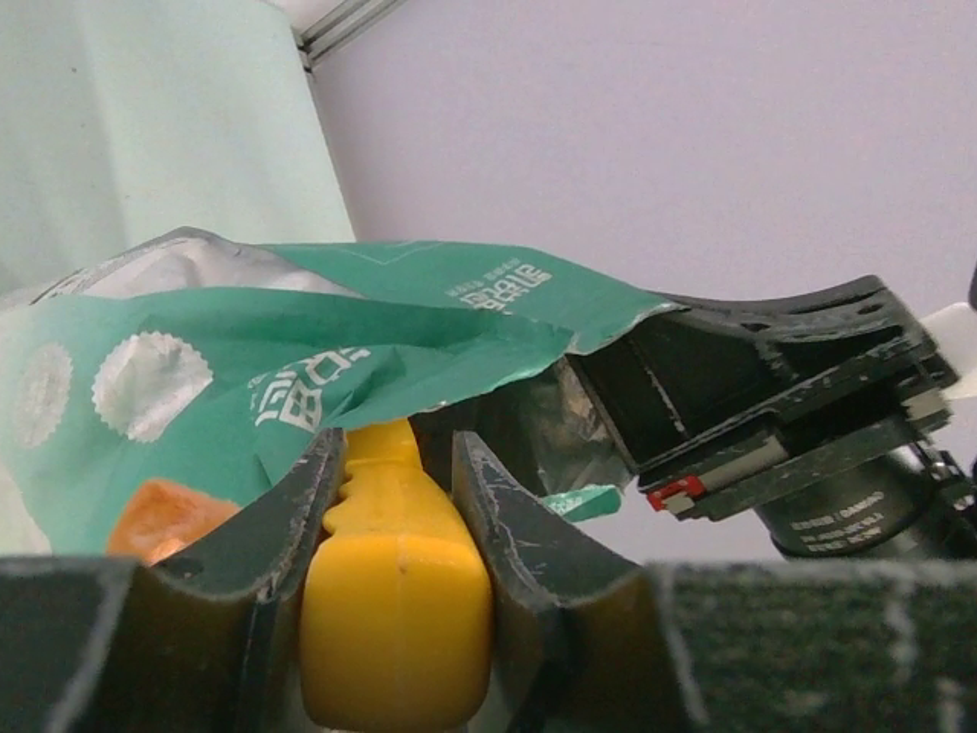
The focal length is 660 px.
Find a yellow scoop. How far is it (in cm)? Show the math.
Location: (396, 611)
Edge pixels: (307, 576), (487, 576)
Size in the image = 487 - 307 = 180 px
Real size ≈ 2.2 cm
Depth = focal length × real size / size in the image = 660 × 2.2 / 180 = 8.1 cm
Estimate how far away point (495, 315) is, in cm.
20.7
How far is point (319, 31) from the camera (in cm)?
84.2
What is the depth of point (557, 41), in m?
0.710
